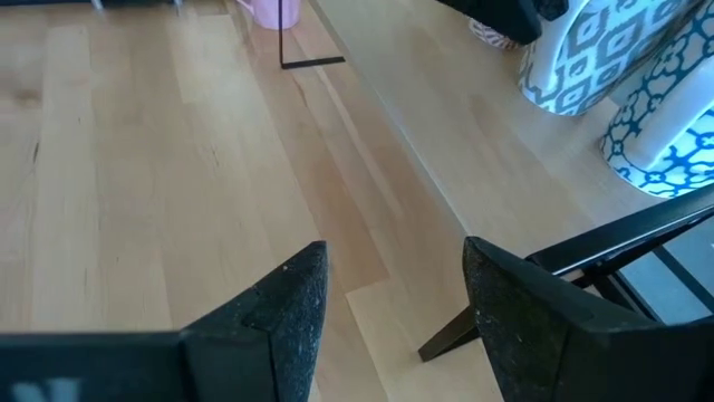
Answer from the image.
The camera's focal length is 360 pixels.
For someone looking through this camera's viewfinder, is the patterned mug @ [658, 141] on their right or left?

right

If the goal is to get the handle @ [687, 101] farther from the photo's vertical midline, should I tap its right or left side?

left

If the handle were slid right in the camera's view with the gripper held still, would the two get closer?

no

